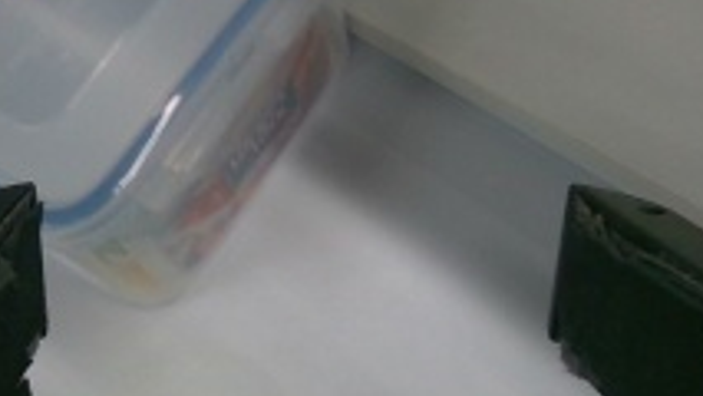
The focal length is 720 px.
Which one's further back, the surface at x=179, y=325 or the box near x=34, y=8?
The surface at x=179, y=325
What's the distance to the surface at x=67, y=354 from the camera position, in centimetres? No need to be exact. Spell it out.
Twenty-one centimetres
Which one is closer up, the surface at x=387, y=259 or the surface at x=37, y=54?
The surface at x=37, y=54
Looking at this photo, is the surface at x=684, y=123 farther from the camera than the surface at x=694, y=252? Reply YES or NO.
YES
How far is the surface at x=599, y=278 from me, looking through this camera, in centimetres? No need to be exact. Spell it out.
Nine centimetres
